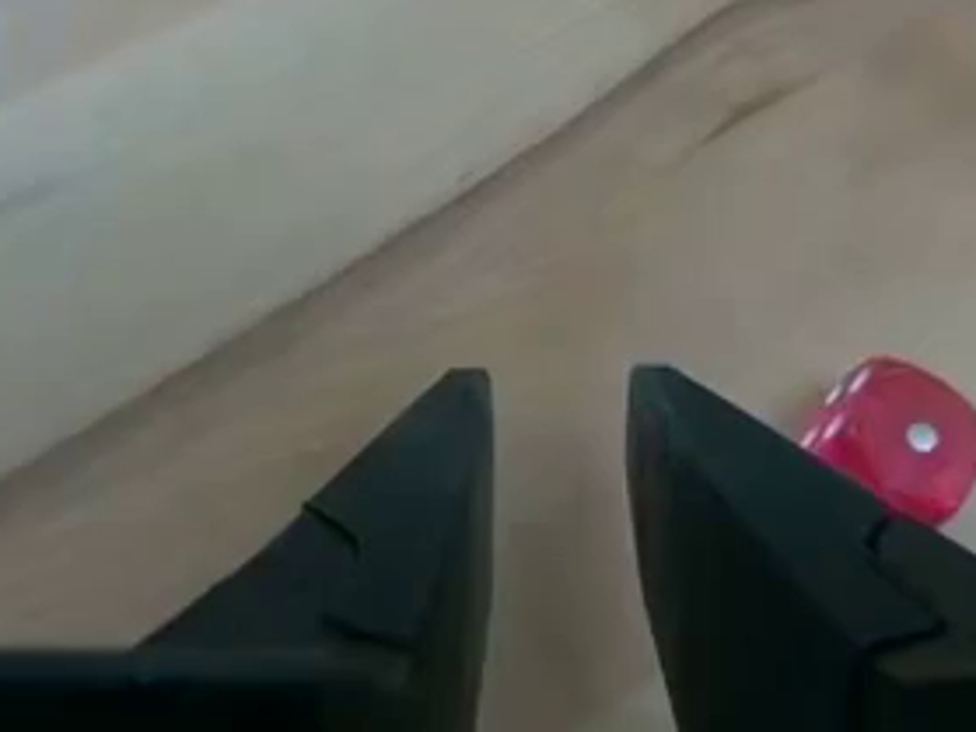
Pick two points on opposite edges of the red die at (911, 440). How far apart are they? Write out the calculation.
Real size ≈ 1.7 cm
Opposite edges: (833, 387), (974, 483)
Size in the image = √((974 - 833)² + (483 - 387)²) = 171 px
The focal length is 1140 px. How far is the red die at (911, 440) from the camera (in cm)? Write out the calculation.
Depth = focal length · real size / size in the image = 1140 · 1.7 / 171 = 11.3 cm
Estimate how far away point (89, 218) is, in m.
0.12
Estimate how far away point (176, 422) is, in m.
0.12
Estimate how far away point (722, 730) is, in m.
0.08
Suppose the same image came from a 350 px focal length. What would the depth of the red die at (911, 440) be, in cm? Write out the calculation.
Depth = focal length · real size / size in the image = 350 · 1.7 / 171 = 3.5 cm
